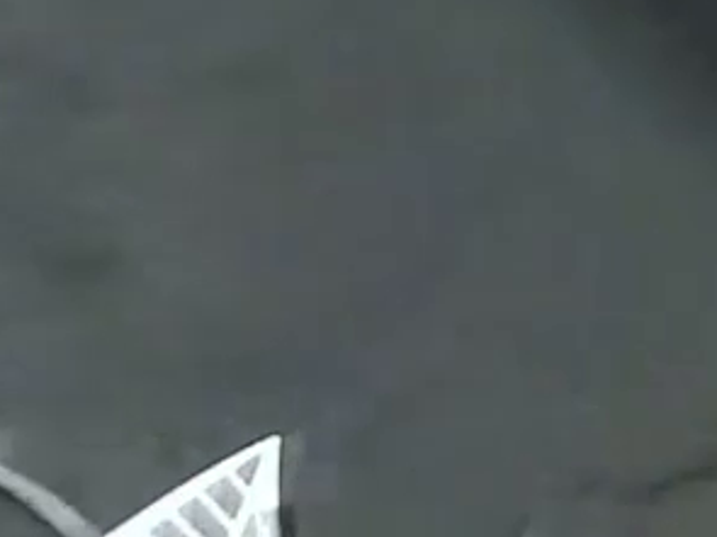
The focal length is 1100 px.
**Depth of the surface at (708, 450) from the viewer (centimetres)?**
30 centimetres

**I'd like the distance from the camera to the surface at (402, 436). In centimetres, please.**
25 centimetres

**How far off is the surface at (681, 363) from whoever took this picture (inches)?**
12 inches

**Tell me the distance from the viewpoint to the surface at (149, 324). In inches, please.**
9 inches

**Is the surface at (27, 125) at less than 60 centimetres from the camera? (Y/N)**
Y

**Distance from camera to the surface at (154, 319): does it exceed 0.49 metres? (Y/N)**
N

